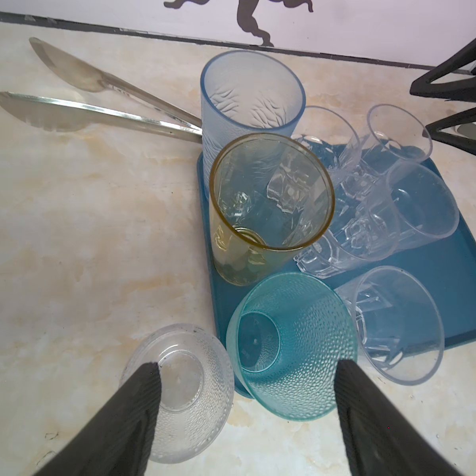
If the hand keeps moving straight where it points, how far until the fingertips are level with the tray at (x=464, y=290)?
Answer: approx. 0.217 m
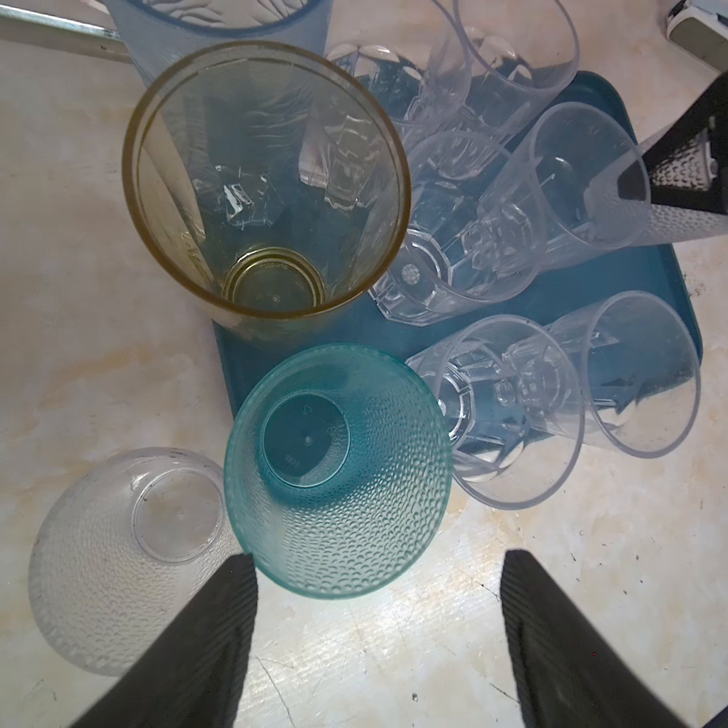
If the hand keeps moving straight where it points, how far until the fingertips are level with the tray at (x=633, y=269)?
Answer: approx. 0.283 m
